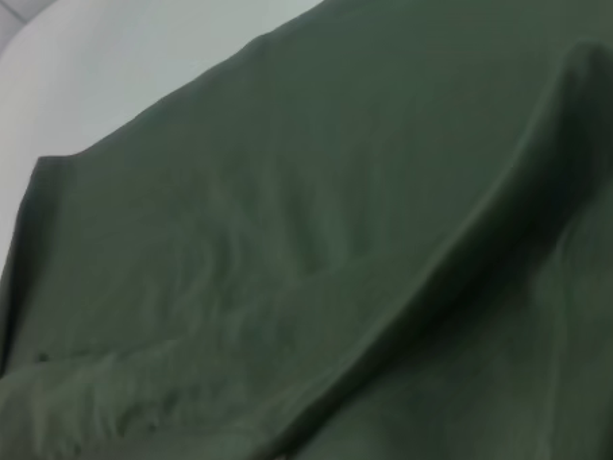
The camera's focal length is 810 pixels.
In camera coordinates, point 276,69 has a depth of 53.6 cm.
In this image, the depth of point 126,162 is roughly 61.5 cm.
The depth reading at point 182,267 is 45.8 cm.
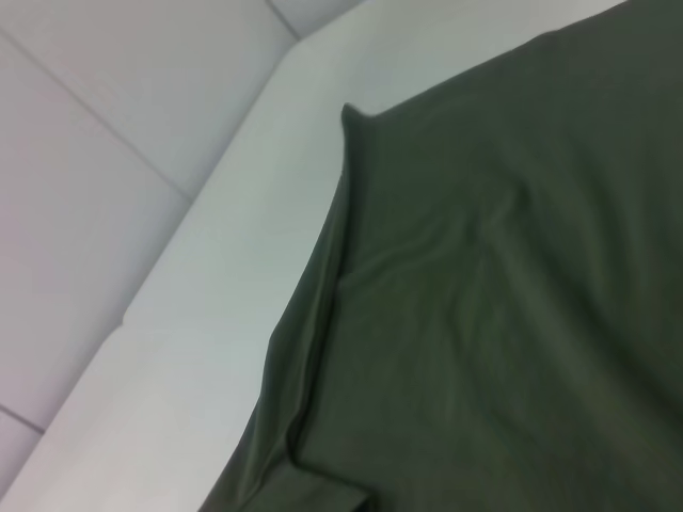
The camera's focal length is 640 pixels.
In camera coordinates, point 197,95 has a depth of 105.9 cm.
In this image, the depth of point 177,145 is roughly 102.4 cm.
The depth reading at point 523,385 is 35.2 cm.
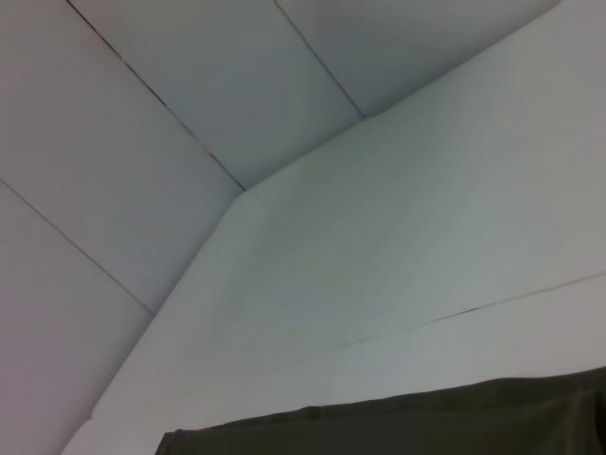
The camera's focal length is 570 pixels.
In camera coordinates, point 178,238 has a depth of 121.0 cm.
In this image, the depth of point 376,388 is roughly 47.3 cm.
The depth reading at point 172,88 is 122.1 cm.
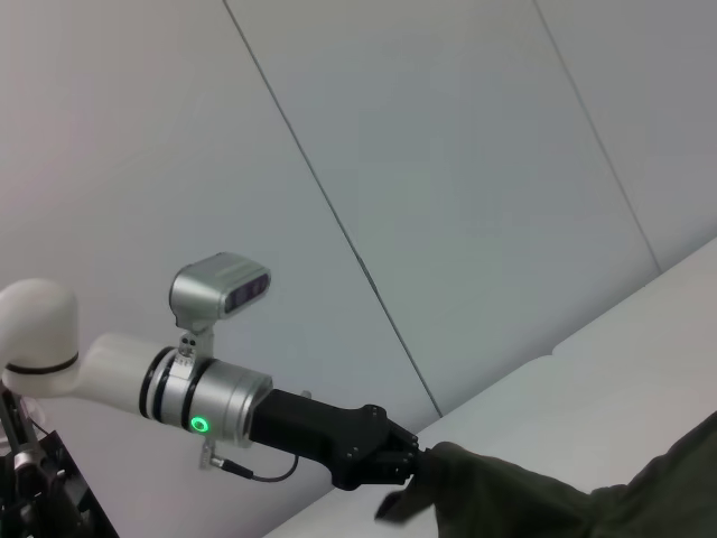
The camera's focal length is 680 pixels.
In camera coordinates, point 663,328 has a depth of 76.4 cm.
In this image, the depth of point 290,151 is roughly 82.5 cm.
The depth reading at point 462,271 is 90.1 cm.
